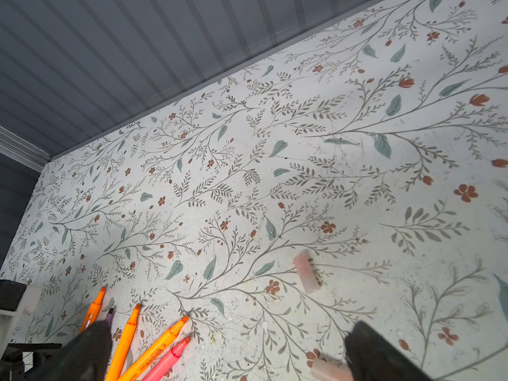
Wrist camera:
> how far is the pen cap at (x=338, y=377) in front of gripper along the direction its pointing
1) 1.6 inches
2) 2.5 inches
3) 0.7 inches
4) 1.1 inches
2
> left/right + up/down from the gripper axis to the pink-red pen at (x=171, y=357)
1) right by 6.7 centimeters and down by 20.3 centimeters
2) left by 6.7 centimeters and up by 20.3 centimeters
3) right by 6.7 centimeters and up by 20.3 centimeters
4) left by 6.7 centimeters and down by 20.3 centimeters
4
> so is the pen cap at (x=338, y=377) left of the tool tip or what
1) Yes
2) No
2
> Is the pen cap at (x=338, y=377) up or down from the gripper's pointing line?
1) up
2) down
2
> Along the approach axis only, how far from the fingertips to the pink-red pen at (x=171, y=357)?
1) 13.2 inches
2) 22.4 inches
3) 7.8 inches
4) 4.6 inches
4
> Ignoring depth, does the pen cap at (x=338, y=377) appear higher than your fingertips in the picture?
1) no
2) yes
1
